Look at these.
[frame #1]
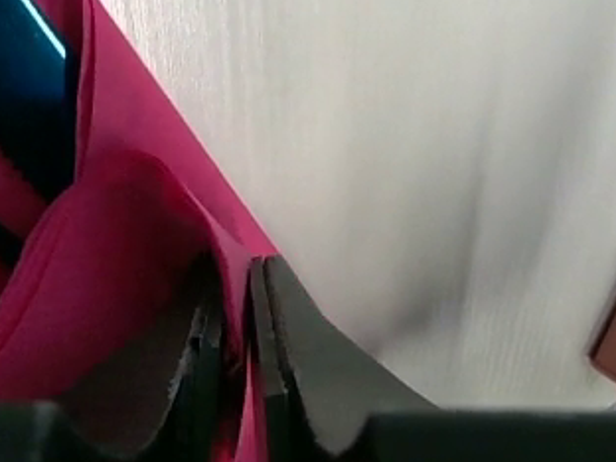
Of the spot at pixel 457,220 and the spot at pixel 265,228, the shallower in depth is the spot at pixel 265,228.
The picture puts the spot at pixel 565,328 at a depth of 0.318m.
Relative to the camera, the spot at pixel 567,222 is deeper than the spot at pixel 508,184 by 0.038m.
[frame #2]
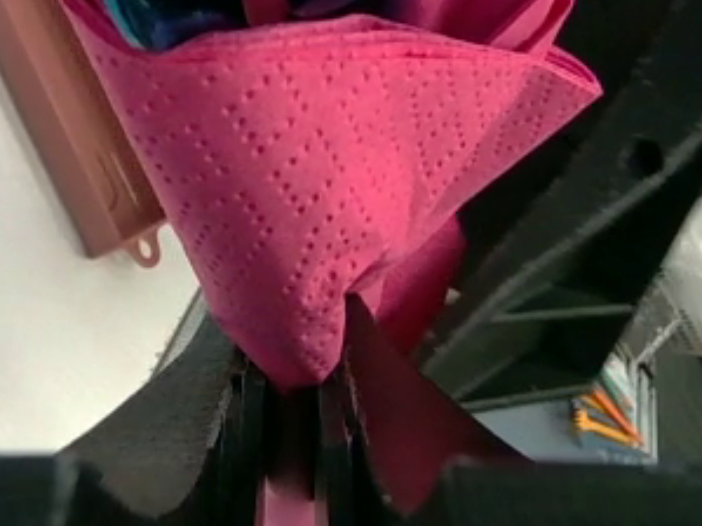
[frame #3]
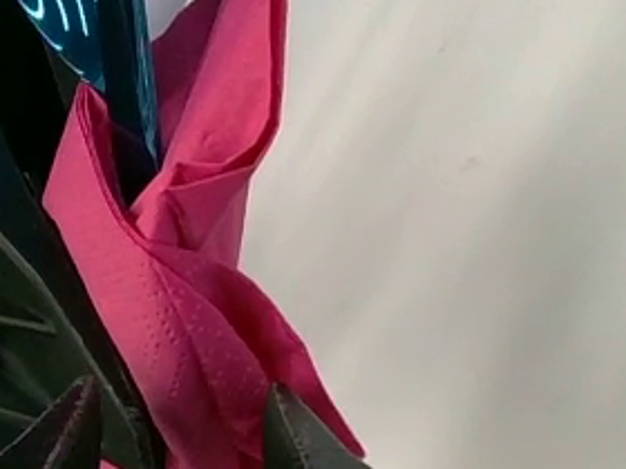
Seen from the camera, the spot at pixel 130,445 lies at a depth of 0.158m.
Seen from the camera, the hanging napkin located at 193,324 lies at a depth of 0.147m.
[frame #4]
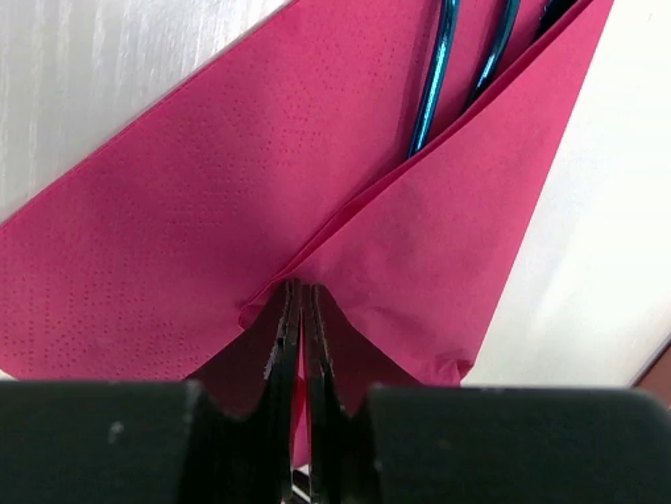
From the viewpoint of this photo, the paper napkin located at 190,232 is 0.127m away.
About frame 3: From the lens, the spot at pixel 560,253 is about 0.403m away.
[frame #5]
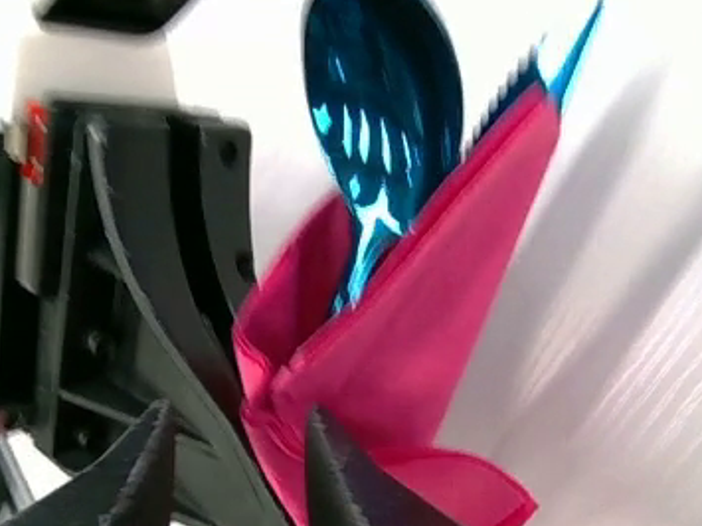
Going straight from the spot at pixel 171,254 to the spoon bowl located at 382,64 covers 0.078m.
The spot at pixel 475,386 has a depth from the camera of 0.236m.
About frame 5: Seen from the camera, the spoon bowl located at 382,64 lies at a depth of 0.146m.
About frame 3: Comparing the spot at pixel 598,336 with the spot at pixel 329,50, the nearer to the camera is the spot at pixel 598,336.
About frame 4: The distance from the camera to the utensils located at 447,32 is 0.128m.
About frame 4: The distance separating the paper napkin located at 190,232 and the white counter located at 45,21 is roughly 0.055m.
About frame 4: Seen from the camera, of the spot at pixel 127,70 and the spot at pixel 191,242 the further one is the spot at pixel 191,242.
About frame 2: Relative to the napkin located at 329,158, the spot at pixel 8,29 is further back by 0.298m.
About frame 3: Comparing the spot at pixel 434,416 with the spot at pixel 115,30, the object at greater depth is the spot at pixel 434,416.
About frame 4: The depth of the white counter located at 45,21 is 0.090m.
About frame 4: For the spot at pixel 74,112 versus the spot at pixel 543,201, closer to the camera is the spot at pixel 74,112.
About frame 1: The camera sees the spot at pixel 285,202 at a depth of 0.177m.
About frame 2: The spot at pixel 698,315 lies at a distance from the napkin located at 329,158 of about 1.083m.
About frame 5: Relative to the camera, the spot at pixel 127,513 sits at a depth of 0.087m.
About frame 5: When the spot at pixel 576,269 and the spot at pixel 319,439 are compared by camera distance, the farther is the spot at pixel 576,269.
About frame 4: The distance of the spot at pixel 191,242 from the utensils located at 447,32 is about 0.082m.
